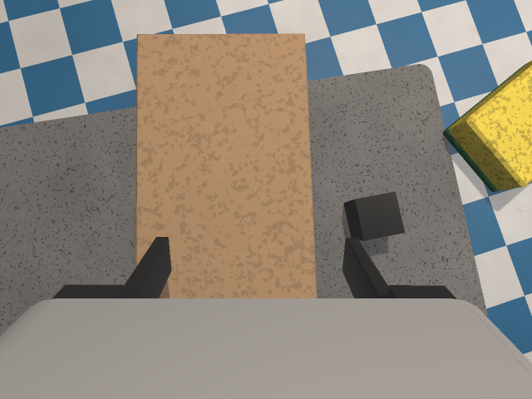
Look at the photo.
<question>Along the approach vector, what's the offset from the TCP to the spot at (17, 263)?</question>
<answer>about 0.078 m</answer>
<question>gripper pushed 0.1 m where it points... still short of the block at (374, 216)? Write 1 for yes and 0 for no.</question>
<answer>0</answer>
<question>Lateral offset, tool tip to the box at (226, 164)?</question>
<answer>left: 0.015 m</answer>
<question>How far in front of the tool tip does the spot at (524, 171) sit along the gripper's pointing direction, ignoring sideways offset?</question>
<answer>about 0.082 m</answer>
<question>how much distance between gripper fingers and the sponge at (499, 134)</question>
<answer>about 0.179 m</answer>
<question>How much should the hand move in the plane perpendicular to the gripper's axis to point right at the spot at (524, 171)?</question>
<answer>right: 0.165 m / up: 0.012 m</answer>
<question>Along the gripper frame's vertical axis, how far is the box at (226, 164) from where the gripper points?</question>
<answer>up: 0.027 m</answer>
